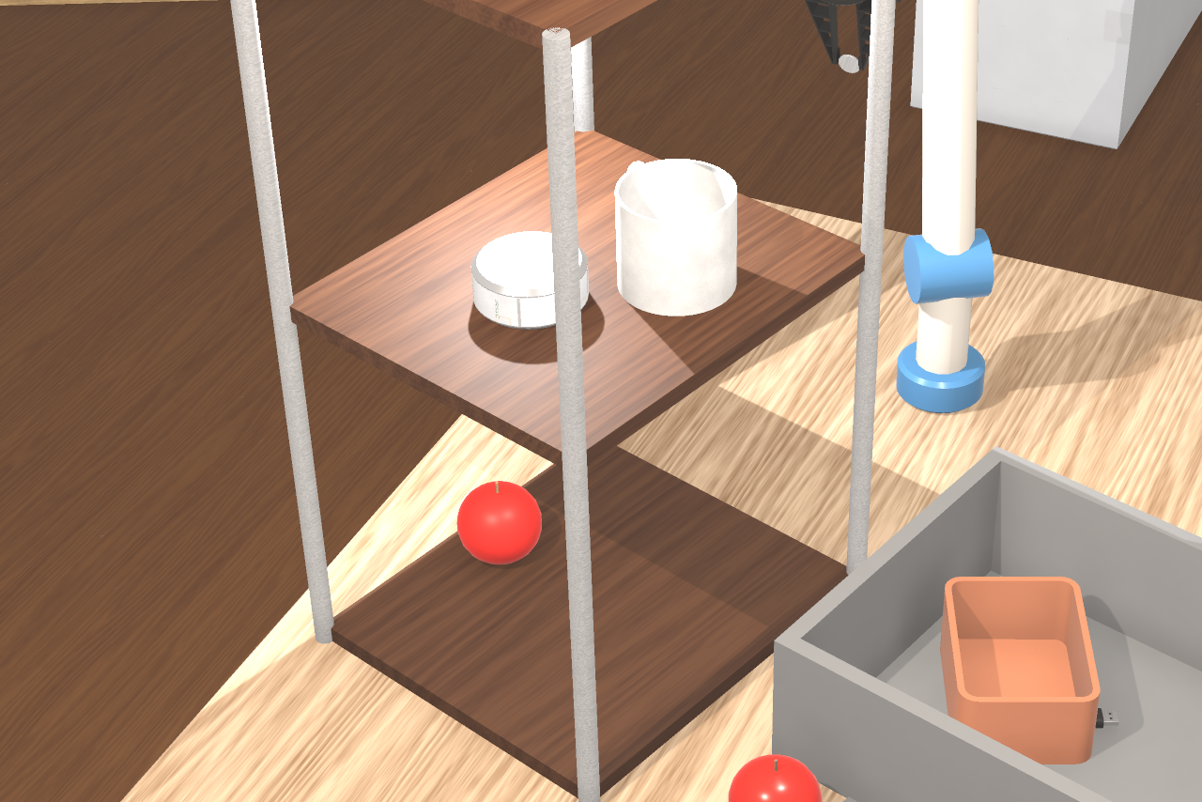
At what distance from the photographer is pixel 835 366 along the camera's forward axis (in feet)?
7.332

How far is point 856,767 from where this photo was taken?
1762mm

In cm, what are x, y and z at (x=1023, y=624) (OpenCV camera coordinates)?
(33.9, 18.0, 190.7)

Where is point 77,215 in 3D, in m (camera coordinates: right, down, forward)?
(-0.816, -0.289, 3.696)

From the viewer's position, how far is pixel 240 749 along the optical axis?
6.062 feet

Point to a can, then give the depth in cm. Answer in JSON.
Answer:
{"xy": [520, 280], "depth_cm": 170.4}

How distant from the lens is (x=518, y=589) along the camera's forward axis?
1.969 metres

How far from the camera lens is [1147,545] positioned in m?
1.858

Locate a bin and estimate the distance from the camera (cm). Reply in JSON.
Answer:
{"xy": [1021, 660], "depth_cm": 189.6}

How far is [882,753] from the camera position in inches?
68.27

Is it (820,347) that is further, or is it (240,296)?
(240,296)

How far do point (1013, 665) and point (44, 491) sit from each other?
64.73 inches

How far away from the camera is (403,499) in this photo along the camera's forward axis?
2.093 metres

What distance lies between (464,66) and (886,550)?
2.365m

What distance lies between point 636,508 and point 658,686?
22.4cm

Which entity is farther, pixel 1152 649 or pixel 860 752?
pixel 1152 649

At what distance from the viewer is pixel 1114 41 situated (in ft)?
12.013

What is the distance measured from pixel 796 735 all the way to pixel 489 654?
268 mm

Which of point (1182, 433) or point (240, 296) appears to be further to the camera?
point (240, 296)
